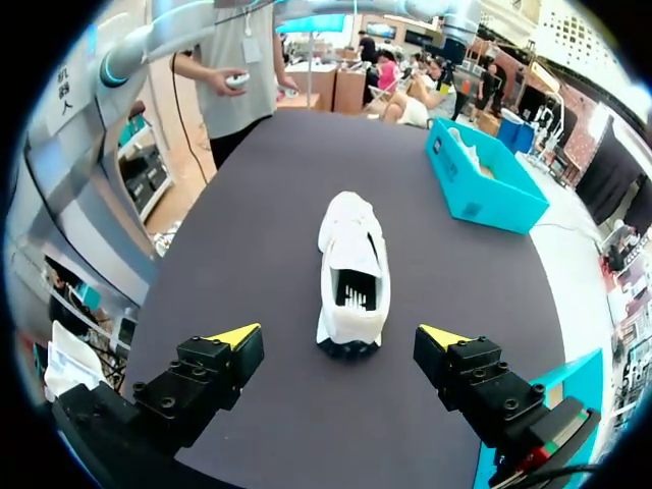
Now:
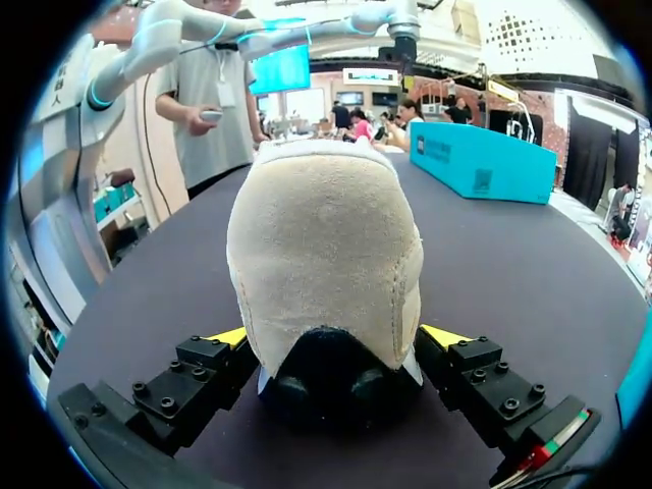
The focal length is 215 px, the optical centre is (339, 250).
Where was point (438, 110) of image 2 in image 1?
[472, 69]
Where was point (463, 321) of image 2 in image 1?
[406, 320]
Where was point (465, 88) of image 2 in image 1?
[507, 55]
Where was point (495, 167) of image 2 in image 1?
[486, 204]
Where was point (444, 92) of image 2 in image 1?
[484, 51]
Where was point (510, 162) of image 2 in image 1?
[501, 202]
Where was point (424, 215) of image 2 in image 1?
[414, 234]
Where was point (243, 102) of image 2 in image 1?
[270, 51]
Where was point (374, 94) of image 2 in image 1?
[408, 31]
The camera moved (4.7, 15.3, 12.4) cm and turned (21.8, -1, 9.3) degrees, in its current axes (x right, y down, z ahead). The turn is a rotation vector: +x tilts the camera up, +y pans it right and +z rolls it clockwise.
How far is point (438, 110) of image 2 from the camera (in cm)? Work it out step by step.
Same point in image 1: (472, 69)
Lens distortion: too large to triangulate
Estimated depth ≈ 398.1 cm
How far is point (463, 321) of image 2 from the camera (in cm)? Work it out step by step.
Same point in image 1: (406, 320)
Lens distortion: too large to triangulate
Estimated depth ≈ 13.8 cm
